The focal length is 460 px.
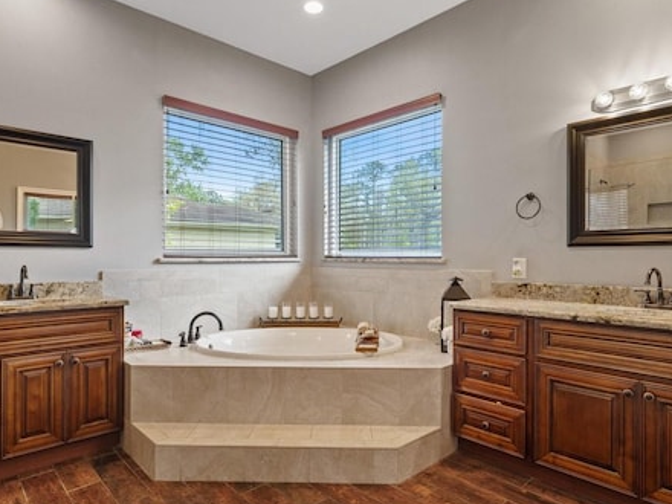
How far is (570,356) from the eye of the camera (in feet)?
7.03

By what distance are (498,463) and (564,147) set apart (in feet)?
5.97

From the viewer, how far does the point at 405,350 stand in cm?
294

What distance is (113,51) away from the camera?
3.15 m

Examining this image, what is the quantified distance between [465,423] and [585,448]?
23.9 inches

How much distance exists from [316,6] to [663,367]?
292cm

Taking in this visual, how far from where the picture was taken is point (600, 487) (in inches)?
80.3

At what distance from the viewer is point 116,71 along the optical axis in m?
3.16

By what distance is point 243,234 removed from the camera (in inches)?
154

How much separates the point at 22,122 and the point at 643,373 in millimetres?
3507

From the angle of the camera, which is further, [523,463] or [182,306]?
[182,306]

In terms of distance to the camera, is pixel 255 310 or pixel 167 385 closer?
pixel 167 385

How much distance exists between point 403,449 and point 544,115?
82.8 inches

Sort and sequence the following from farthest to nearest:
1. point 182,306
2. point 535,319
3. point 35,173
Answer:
point 182,306
point 35,173
point 535,319

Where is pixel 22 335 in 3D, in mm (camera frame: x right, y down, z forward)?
(-1589, 423, 2313)

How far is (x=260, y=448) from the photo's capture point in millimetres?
2239

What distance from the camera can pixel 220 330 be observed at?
3.52 meters

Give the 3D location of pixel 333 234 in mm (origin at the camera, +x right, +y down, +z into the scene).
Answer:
(-22, -155, 4165)

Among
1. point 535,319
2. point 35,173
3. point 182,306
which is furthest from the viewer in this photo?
point 182,306

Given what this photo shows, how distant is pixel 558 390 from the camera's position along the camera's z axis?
85.8 inches

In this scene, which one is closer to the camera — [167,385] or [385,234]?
[167,385]

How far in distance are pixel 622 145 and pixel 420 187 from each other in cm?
135

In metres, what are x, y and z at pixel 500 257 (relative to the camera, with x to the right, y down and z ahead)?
(1.07, 0.04, 3.00)
